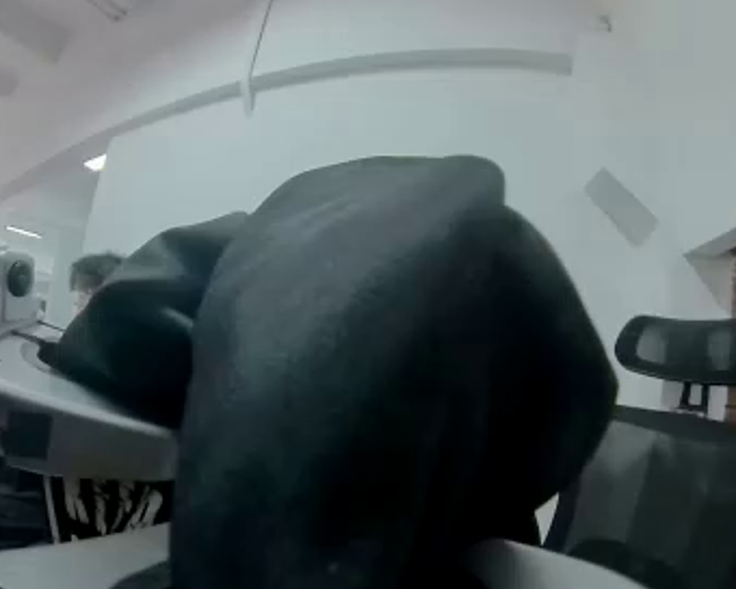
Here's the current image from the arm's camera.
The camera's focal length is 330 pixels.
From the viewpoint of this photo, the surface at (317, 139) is 1182 millimeters away.
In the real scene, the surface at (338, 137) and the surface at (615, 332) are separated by 1097 millimeters, point to point.
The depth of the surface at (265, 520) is 50 millimeters.
